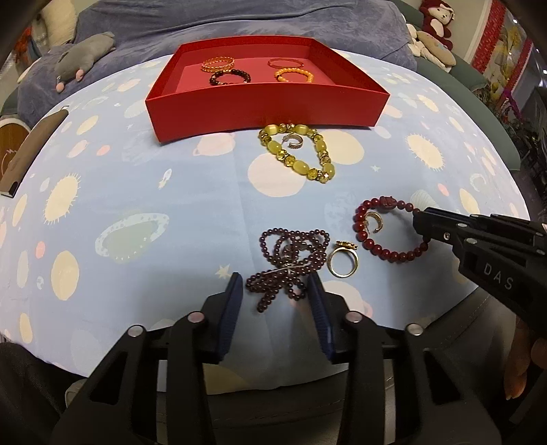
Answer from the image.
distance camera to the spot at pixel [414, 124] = 24.3 cm
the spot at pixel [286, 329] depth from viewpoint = 11.4 cm
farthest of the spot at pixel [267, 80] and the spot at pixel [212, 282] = The spot at pixel [267, 80]
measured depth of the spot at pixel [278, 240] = 14.0 cm
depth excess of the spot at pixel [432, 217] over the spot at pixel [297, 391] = 2.7 cm
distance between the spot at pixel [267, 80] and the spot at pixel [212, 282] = 27.1 cm
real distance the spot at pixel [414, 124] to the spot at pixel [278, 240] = 28.5 cm
